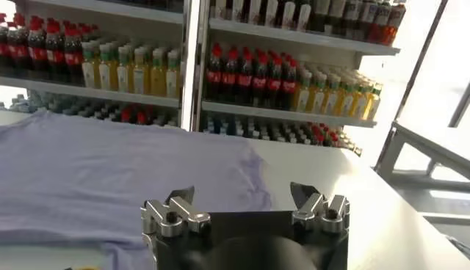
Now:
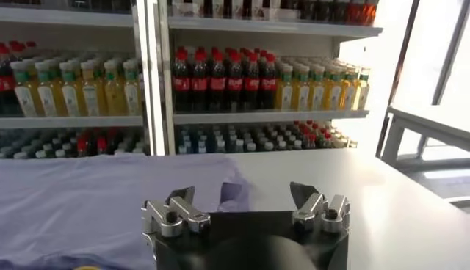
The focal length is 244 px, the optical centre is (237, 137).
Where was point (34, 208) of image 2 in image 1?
[117, 150]
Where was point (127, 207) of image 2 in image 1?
[173, 158]
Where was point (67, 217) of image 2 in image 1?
[137, 158]
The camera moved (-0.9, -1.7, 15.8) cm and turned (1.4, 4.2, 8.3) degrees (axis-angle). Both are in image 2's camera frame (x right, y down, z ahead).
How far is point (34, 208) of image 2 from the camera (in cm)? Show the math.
In image 1: (117, 150)
Lens distortion: small
Corrected for the turn = (117, 150) rotated by (-1.4, -4.2, -8.3) degrees = (97, 176)
Shift in x = 97 - 34 = 63 px
Pixels from centre = 97 - 237 = -140 px
Depth = (focal length * move right - pixels from centre * move ahead) / shift = (244 * (-0.9) - (-140) * 15.8) / 63 = (-219.6 - (-2212)) / 63 = 1992.4 / 63 = 31.6 cm
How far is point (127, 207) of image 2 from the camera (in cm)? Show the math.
In image 1: (173, 158)
Lens distortion: small
Corrected for the turn = (173, 158) rotated by (-1.4, -4.2, -8.3) degrees = (158, 175)
Shift in y = 175 - 207 = -32 px
Pixels from centre = 175 - 137 = 38 px
Depth = (focal length * move down - pixels from centre * move ahead) / shift = (244 * (-1.7) - 38 * 15.8) / (-32) = (-414.8 - 600.4) / (-32) = -1015.2 / (-32) = 31.7 cm
